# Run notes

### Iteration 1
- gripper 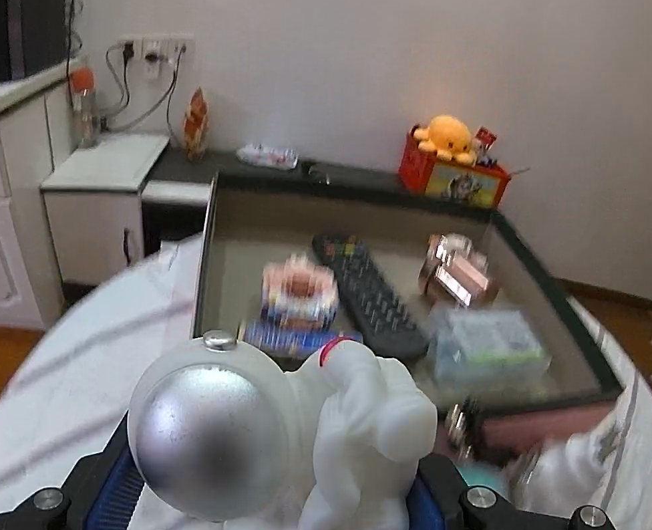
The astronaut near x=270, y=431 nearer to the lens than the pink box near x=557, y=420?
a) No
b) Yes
b) Yes
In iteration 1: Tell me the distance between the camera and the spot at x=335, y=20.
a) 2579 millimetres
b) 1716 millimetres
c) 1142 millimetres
c) 1142 millimetres

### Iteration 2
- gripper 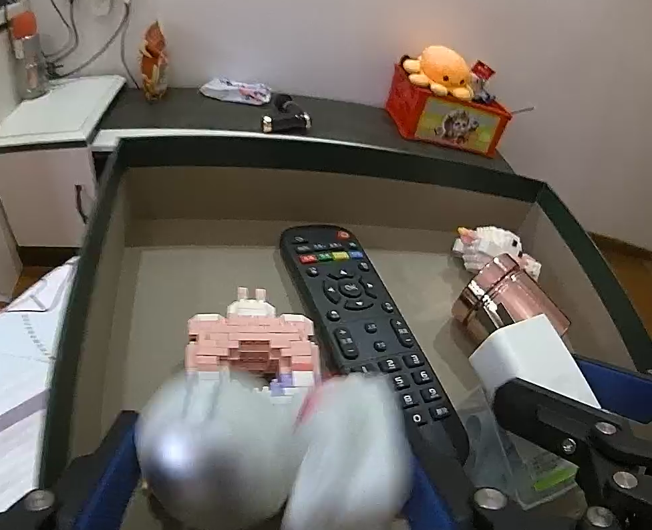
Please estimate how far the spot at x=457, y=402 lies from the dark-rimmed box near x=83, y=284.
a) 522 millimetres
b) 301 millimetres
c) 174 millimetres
c) 174 millimetres

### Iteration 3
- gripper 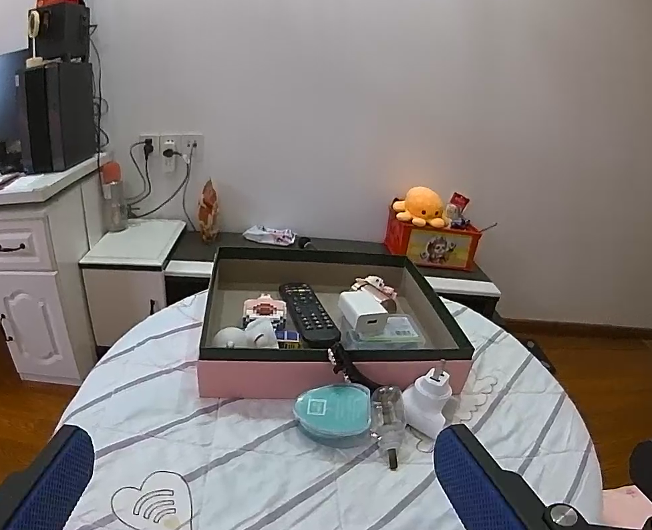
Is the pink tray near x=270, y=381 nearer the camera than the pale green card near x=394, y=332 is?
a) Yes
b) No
a) Yes
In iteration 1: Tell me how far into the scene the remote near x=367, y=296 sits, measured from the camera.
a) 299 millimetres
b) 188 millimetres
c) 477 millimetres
a) 299 millimetres

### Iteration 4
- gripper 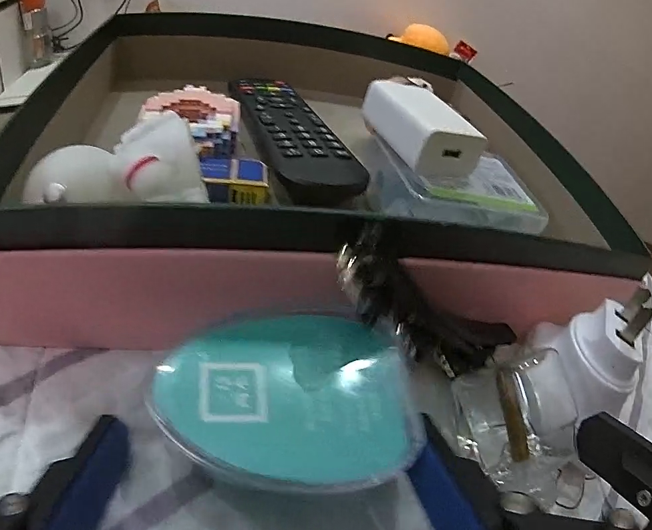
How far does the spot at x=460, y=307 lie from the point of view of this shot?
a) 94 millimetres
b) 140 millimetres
b) 140 millimetres
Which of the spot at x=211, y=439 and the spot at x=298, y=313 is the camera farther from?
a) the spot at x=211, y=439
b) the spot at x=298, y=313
b) the spot at x=298, y=313

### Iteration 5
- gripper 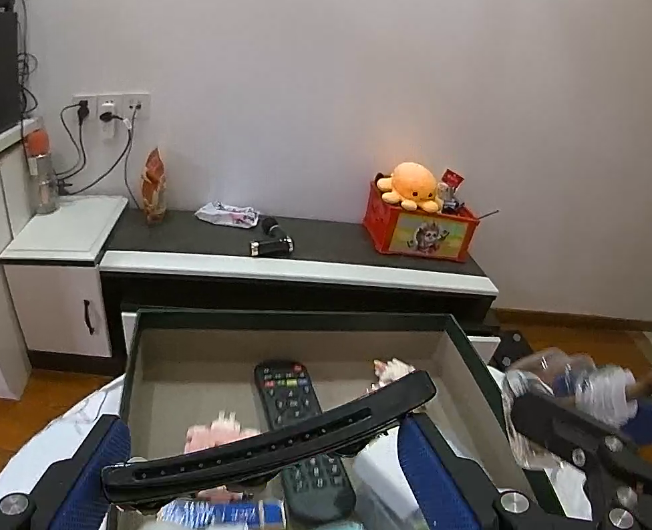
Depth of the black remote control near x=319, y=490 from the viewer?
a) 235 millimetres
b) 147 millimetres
a) 235 millimetres
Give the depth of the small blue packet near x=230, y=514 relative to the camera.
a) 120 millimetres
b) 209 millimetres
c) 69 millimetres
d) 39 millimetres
b) 209 millimetres

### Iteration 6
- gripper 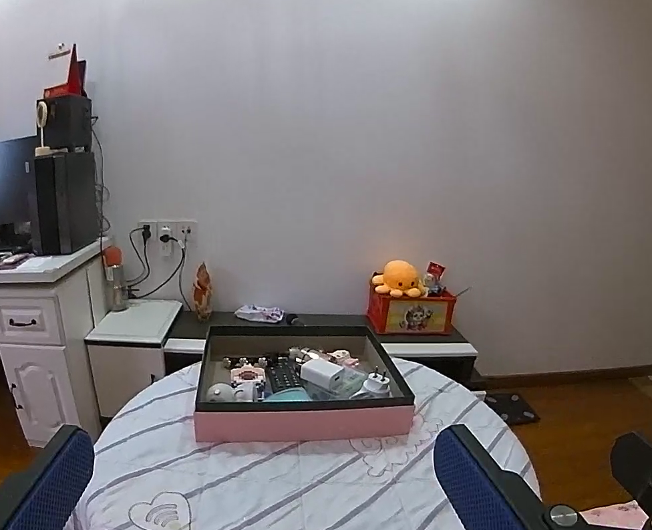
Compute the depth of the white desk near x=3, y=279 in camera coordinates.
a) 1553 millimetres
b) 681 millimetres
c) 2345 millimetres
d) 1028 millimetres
d) 1028 millimetres
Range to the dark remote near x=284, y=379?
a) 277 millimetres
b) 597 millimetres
b) 597 millimetres
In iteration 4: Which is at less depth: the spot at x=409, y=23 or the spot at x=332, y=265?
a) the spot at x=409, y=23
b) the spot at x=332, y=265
b) the spot at x=332, y=265
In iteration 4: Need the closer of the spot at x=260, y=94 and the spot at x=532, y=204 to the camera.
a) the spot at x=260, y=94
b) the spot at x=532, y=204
b) the spot at x=532, y=204
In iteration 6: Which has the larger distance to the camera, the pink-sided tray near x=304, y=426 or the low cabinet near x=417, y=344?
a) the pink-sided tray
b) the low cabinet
b) the low cabinet
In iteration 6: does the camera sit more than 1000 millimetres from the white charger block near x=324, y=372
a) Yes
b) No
b) No
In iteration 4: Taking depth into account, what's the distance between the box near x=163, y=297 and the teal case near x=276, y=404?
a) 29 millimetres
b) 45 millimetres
b) 45 millimetres
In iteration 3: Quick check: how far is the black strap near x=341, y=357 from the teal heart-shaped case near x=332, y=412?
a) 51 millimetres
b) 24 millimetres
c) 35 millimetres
a) 51 millimetres
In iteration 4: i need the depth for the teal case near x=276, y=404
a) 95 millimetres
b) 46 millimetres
a) 95 millimetres
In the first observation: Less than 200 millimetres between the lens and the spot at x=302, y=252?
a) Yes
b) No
b) No
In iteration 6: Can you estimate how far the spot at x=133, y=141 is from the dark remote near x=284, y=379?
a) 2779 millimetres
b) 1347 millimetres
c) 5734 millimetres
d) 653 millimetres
b) 1347 millimetres
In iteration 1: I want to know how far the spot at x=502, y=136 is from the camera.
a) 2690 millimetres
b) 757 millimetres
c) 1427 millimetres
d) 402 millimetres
c) 1427 millimetres
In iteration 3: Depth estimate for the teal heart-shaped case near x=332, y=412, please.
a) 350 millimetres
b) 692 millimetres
a) 350 millimetres
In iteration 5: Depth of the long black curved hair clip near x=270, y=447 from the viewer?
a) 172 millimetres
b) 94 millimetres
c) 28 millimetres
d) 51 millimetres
b) 94 millimetres
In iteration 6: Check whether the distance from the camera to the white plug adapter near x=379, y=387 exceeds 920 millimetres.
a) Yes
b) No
b) No
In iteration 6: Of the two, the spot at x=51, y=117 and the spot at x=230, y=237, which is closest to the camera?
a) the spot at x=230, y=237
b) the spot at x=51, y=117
b) the spot at x=51, y=117
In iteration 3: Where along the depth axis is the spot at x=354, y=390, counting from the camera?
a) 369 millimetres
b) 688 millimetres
a) 369 millimetres
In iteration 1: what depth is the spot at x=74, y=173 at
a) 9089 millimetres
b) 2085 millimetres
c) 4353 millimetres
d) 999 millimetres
d) 999 millimetres
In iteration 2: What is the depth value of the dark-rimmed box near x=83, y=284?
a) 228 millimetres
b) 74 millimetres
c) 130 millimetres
c) 130 millimetres
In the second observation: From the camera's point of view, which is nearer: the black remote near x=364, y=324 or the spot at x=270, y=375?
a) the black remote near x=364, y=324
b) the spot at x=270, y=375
b) the spot at x=270, y=375
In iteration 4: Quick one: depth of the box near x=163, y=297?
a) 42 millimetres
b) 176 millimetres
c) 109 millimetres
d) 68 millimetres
c) 109 millimetres
